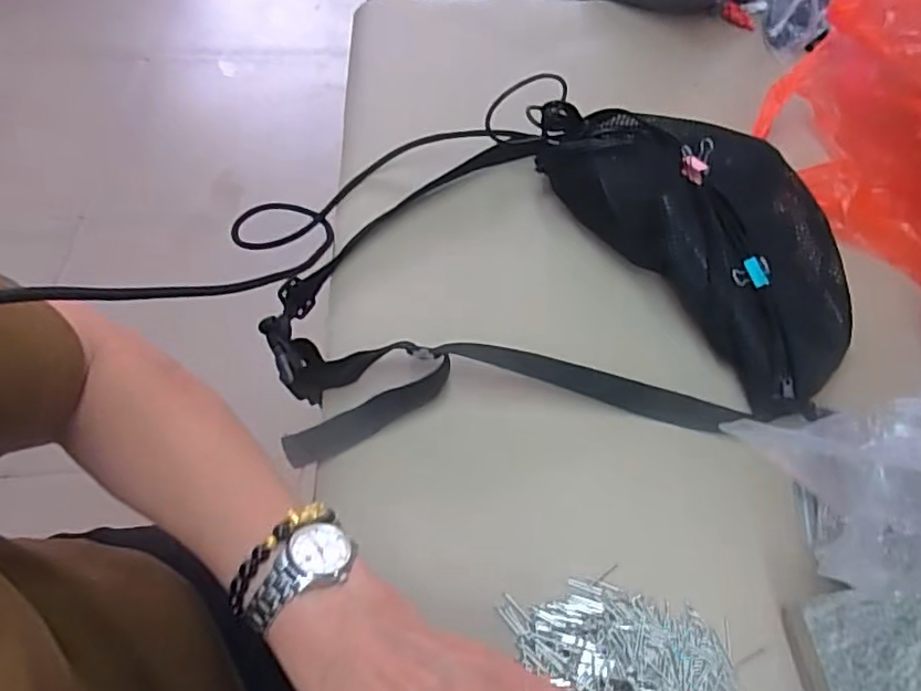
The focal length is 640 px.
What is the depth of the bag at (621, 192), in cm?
45.4
